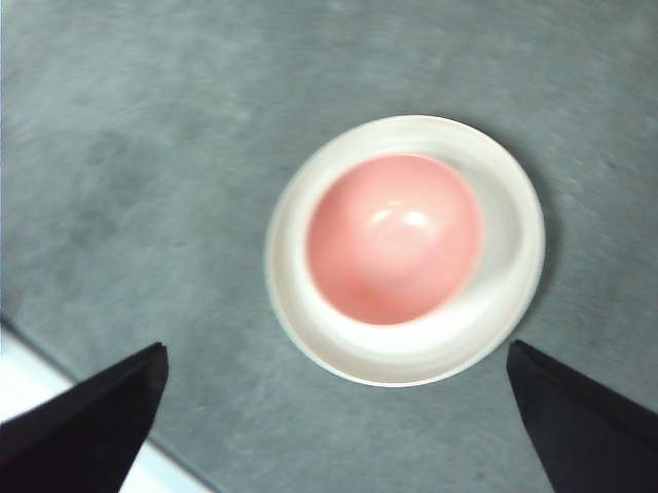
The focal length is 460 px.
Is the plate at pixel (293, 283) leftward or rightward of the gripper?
left

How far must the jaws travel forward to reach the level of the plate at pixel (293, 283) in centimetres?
22.9

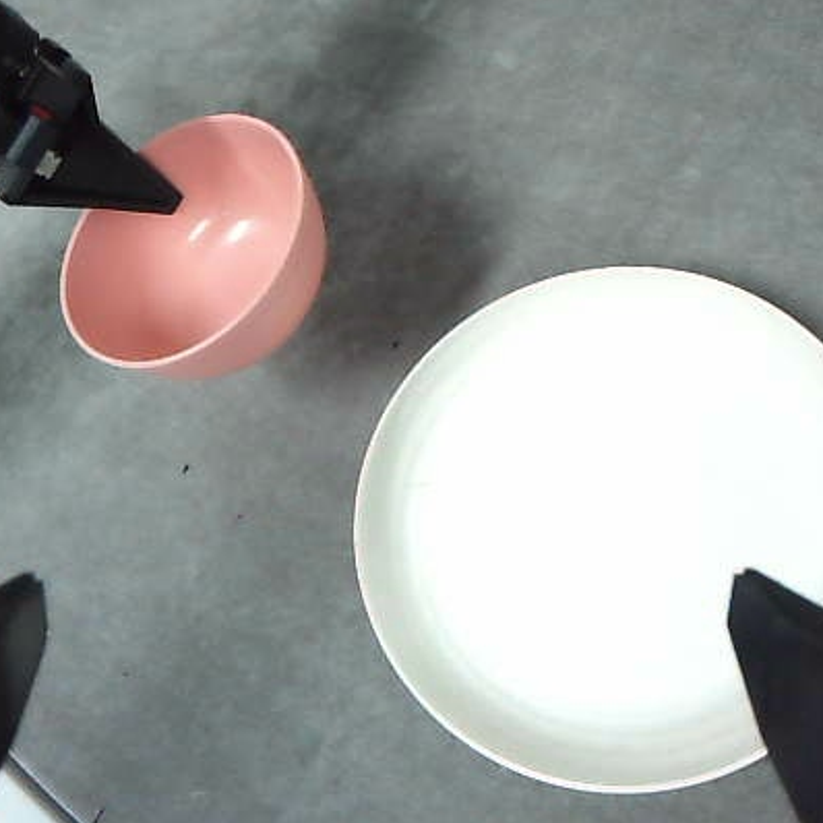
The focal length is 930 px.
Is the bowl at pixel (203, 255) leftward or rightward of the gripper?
left

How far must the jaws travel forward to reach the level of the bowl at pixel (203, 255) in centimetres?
34.9

